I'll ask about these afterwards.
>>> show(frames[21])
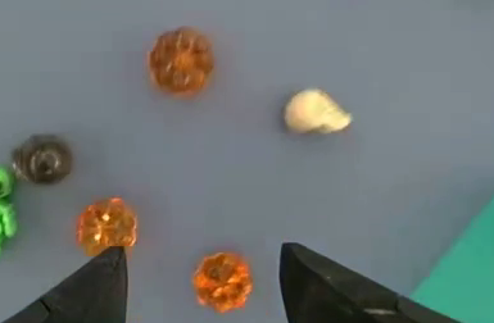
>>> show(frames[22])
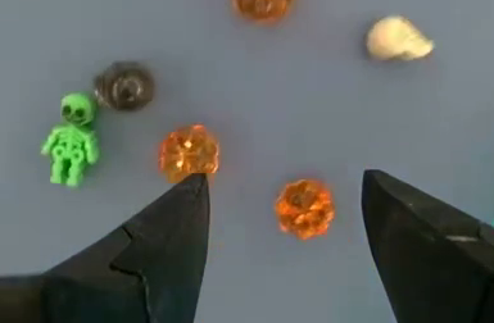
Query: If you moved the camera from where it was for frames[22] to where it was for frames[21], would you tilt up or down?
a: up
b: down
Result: a
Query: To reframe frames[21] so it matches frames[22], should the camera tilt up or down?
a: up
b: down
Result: b
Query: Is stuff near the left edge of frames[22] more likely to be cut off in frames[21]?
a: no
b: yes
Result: b
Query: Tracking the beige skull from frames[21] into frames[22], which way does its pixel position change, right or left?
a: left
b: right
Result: b
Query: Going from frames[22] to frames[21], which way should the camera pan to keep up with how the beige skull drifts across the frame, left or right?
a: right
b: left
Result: b
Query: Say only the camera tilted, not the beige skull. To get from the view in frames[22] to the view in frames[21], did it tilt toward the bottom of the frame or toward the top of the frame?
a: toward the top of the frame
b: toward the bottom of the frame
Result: a
